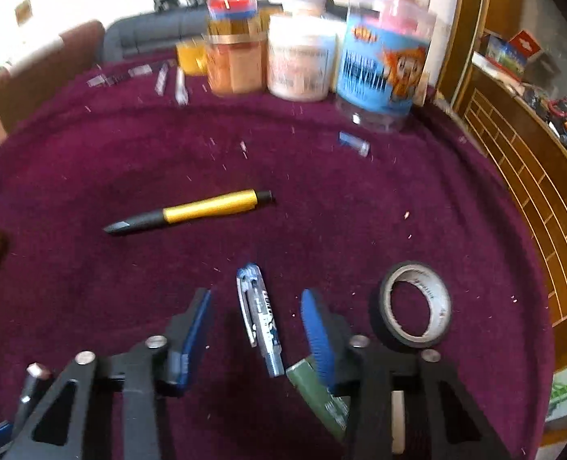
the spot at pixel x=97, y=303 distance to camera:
4.8 inches
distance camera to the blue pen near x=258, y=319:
4.9 inches
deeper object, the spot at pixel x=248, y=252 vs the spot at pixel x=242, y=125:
the spot at pixel x=242, y=125
